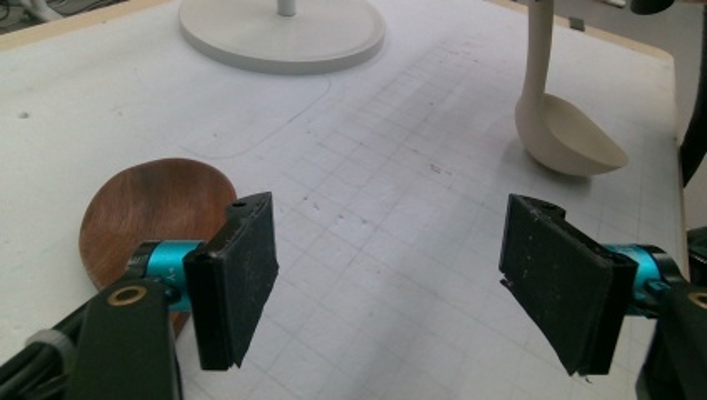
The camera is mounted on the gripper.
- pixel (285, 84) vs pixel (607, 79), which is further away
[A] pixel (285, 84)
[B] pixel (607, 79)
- B
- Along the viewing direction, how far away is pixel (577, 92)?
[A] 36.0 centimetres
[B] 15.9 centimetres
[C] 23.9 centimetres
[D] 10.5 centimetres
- A
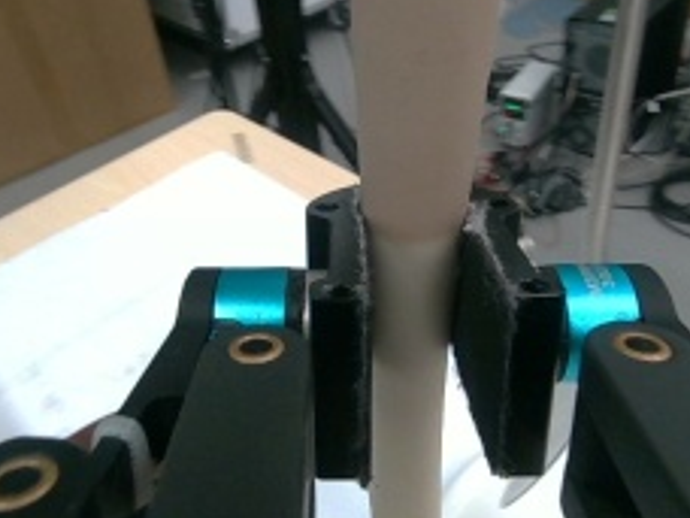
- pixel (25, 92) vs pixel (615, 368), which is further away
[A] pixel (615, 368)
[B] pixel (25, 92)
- B
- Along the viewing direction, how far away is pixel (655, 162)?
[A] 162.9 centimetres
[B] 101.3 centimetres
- A
